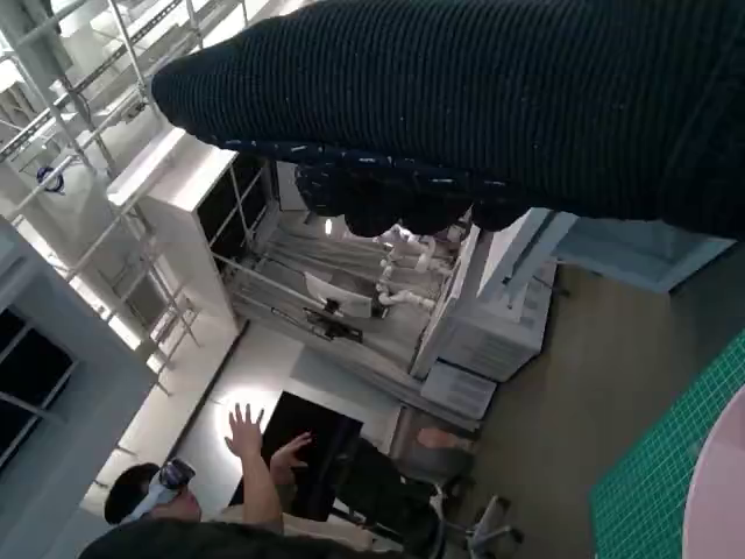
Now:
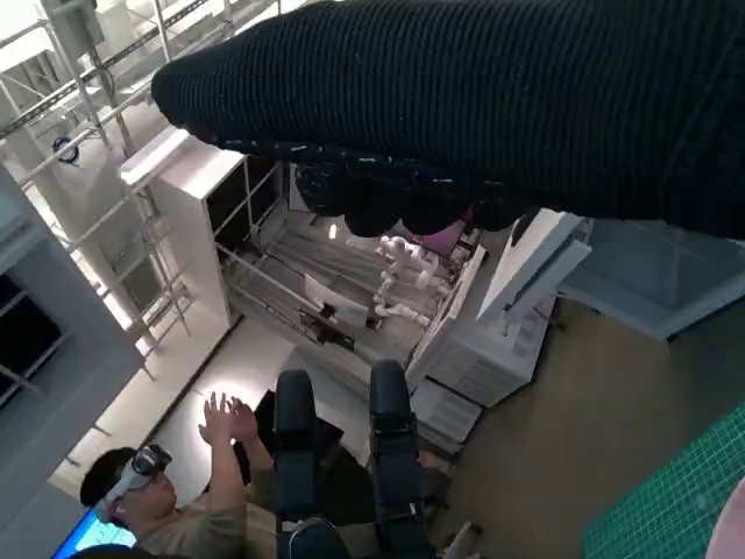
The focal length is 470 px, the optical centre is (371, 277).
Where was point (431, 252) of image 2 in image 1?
[426, 235]
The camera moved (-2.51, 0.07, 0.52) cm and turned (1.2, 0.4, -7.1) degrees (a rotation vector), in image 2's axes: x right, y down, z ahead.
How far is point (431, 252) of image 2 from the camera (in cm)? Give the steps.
Same point in image 1: (426, 235)
Lens distortion: small
Corrected for the turn = (426, 235) rotated by (-1.2, -0.4, 7.1) degrees = (427, 252)
Shift in x = 427 − 431 = -4 px, too small to triangulate
Depth by eye ≈ 429.9 cm
